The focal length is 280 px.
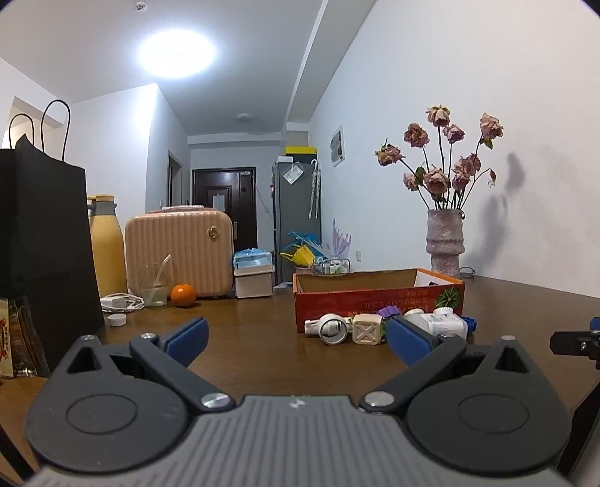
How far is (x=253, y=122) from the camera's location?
416.2 cm

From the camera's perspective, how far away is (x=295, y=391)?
280mm

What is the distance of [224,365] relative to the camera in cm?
34.4

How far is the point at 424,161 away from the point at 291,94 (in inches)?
104.70

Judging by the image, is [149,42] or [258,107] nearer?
[149,42]

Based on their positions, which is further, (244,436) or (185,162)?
(185,162)

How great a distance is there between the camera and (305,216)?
338.4 cm

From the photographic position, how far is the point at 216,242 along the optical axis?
2.322ft

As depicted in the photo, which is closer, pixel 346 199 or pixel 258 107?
pixel 346 199

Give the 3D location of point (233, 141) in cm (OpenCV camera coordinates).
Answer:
(-118.4, -193.7, 463.5)

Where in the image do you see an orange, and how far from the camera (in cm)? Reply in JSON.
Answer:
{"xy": [183, 294], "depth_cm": 62.3}

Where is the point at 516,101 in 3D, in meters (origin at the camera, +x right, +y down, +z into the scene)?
(0.711, -0.488, 0.613)

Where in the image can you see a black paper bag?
(41, 240)

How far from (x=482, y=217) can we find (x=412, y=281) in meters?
0.483

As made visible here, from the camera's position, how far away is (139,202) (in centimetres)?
257.6

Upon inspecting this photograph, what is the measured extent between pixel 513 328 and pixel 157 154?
138.65 inches

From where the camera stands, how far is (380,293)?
0.460m

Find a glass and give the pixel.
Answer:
[152,285]

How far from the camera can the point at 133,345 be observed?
0.081m

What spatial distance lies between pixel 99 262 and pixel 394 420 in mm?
828

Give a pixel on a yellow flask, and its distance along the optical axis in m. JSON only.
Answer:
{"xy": [107, 247], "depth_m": 0.658}
